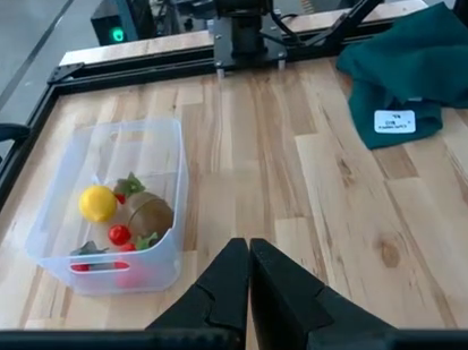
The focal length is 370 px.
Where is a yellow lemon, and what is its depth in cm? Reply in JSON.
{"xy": [98, 201], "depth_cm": 41.9}
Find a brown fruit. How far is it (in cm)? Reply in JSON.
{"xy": [151, 214], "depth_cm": 39.9}
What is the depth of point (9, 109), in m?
2.473
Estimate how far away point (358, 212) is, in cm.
41.4
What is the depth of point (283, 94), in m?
0.593
